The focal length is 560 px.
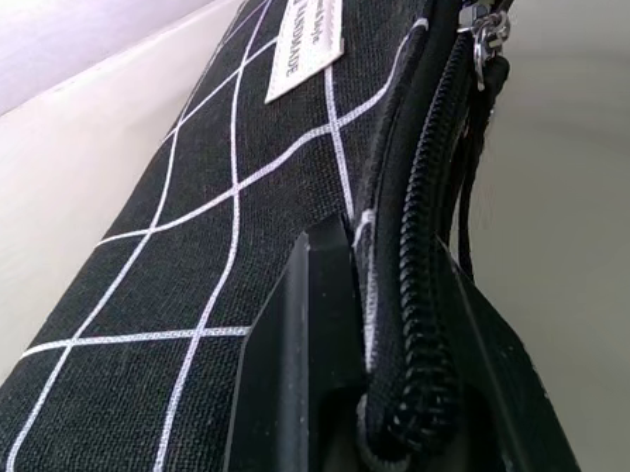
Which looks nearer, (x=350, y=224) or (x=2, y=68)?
(x=350, y=224)

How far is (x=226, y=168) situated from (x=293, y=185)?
0.100 feet

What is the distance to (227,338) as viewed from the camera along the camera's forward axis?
10.6 centimetres

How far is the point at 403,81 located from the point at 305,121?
40 mm

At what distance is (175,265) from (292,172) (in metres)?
0.036

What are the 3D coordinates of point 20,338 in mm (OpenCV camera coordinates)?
(-71, 25, 134)

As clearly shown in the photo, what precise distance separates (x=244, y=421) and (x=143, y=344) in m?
0.063

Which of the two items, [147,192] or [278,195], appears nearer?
[278,195]

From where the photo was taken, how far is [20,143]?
19.3cm

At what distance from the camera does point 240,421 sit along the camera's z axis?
6.3cm

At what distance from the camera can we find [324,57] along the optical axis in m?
0.131

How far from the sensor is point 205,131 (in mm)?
160

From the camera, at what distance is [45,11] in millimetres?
270

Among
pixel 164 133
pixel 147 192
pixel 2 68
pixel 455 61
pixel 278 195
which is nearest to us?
pixel 455 61

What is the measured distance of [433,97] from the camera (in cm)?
8.4

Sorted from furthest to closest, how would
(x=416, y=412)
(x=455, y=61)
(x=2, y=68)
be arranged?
(x=2, y=68)
(x=455, y=61)
(x=416, y=412)

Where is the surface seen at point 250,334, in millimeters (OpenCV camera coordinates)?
(-9, 13, 74)

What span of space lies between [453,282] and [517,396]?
0.015 m

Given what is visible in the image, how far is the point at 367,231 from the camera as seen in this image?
7.6cm

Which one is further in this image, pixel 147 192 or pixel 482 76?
pixel 147 192

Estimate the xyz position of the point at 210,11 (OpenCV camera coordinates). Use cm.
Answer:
(-5.1, -10.9, 26.5)

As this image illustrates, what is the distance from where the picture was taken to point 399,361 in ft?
0.212

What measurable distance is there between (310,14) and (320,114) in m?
0.040
